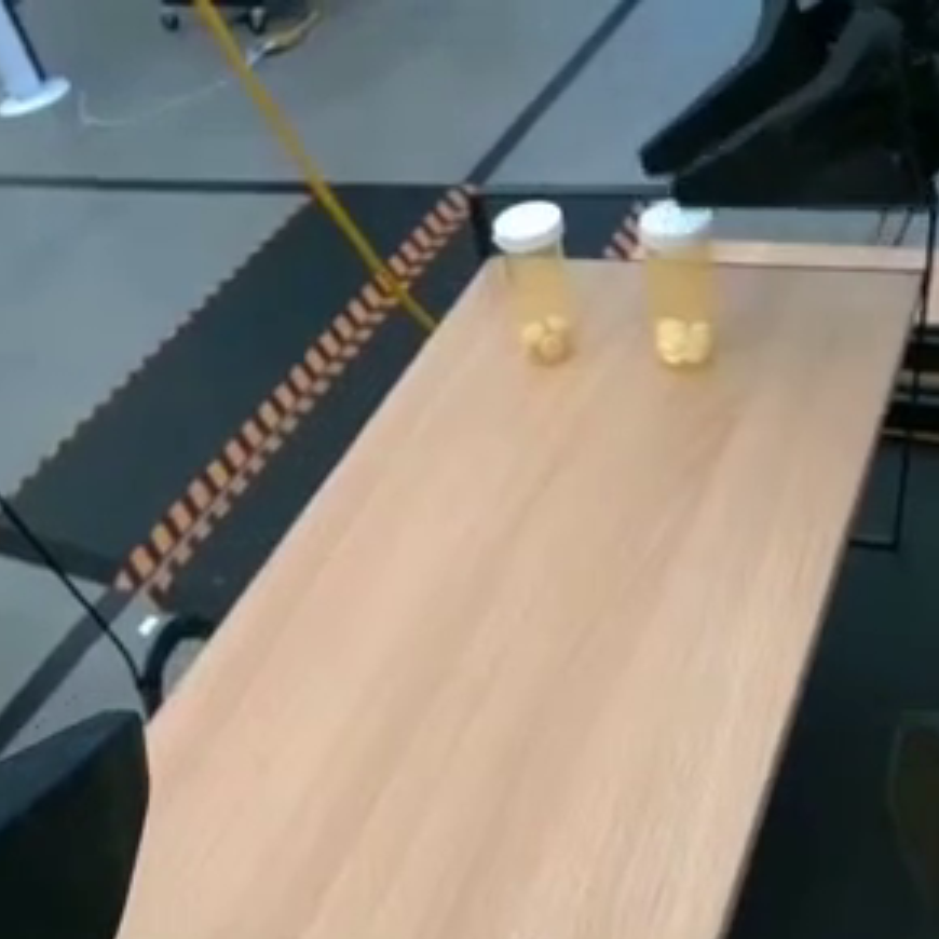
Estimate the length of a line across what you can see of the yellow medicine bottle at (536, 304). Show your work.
Actual size ≈ 6.3 cm
Endpoints: (524, 202), (543, 360)
Apparent size = sqrt((543 - 524)^2 + (360 - 202)^2) = 159 px
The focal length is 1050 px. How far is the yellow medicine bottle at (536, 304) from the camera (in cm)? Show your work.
Depth = focal length * actual size / apparent size = 1050 * 6.3 / 159 = 41.6 cm
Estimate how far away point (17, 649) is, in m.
1.951
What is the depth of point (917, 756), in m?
0.103
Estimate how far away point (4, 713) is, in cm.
184.4
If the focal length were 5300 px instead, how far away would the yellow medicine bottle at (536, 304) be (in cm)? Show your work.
Depth = focal length * actual size / apparent size = 5300 * 6.3 / 159 = 210.0 cm
